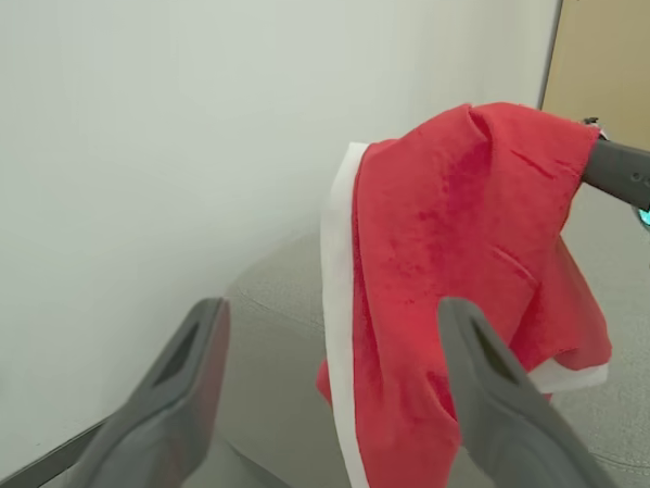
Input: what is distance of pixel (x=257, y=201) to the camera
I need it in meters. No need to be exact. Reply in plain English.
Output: That's 0.99 metres.
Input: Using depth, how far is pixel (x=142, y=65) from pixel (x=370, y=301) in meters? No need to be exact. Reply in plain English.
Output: Around 0.65 metres.
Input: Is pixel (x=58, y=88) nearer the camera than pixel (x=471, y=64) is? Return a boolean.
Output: true
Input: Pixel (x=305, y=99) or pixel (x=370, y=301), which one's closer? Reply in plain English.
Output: The nearer one is pixel (x=370, y=301).
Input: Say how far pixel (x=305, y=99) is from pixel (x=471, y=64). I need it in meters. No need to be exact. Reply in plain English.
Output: Roughly 0.68 metres in a straight line.
